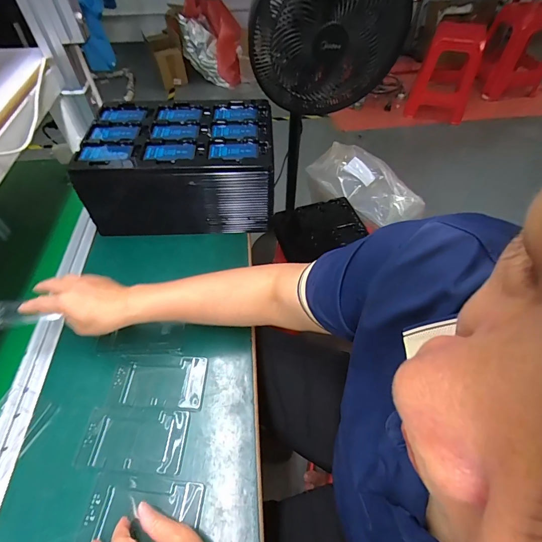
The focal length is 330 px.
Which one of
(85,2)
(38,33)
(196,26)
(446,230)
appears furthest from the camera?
(196,26)

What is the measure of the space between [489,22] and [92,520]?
301.6cm

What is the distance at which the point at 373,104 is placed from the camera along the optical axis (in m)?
2.140

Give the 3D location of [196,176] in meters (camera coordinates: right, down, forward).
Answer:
(-0.121, -0.154, 0.544)

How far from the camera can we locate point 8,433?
0.435m

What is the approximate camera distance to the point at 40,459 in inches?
16.17

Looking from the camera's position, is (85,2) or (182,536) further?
(85,2)

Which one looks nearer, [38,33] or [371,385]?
[371,385]

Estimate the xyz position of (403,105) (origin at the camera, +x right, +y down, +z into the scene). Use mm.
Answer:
(887, -1102, 2220)

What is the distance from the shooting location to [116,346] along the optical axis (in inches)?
19.74

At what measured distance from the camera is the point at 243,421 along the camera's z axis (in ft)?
1.444

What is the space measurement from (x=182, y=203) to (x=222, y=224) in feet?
0.273

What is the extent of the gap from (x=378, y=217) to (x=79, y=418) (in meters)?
0.831

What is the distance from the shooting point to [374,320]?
27.5 cm

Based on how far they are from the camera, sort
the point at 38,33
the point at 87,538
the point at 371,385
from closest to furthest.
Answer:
1. the point at 371,385
2. the point at 87,538
3. the point at 38,33

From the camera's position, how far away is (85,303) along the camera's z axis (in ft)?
1.408

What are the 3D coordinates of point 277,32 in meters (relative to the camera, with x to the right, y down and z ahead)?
(0.013, -0.487, 0.679)

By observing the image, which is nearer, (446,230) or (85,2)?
(446,230)

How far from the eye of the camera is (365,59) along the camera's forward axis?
744 mm

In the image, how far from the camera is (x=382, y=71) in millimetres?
811

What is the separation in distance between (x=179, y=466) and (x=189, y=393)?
8.7cm

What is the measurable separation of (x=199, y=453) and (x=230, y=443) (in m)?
0.040

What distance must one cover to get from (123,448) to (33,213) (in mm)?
771
